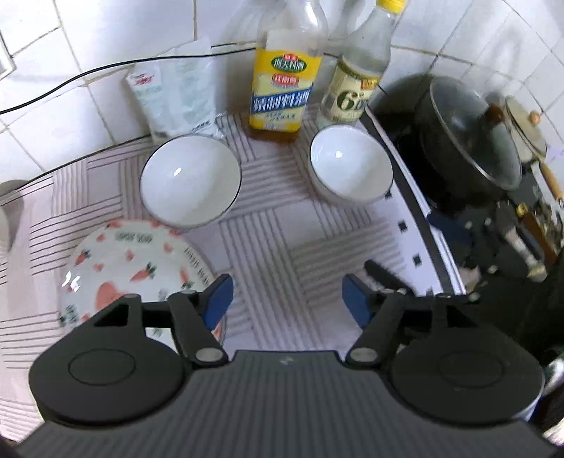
Tell me if the spot at pixel (423,56) is farther away than the spot at pixel (260,212). Write 1 for yes and 0 for no.
1
What's the range from the camera to the spot at pixel (381,229)?
It's about 354 mm away.
From the camera's point of view, which is nearer: the spot at pixel (86,280) or the spot at pixel (293,144)?
Closer: the spot at pixel (86,280)
Is the spot at pixel (216,179) more remote from the camera than the spot at pixel (244,124)? Write 1 for yes and 0 for no.
0
Let me check the distance from the spot at pixel (381,229) to the spot at pixel (423,56).
The distance is about 354 mm.
